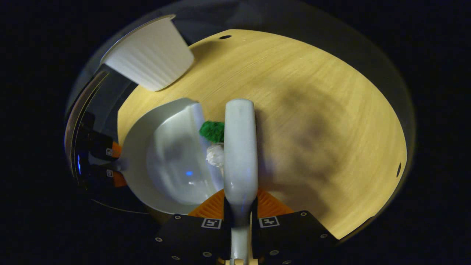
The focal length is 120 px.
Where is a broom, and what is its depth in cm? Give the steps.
Position in the image: (240, 147)
Edges: (223, 181), (258, 181)
Size in pixels = 258 - 223 = 35 px
Physical size ≈ 3.5 cm
Distance = focal length · physical size / size in pixels = 120 · 3.5 / 35 = 12.0 cm
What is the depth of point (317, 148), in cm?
14.4
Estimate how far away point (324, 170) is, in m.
0.132
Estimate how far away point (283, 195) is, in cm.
13.8
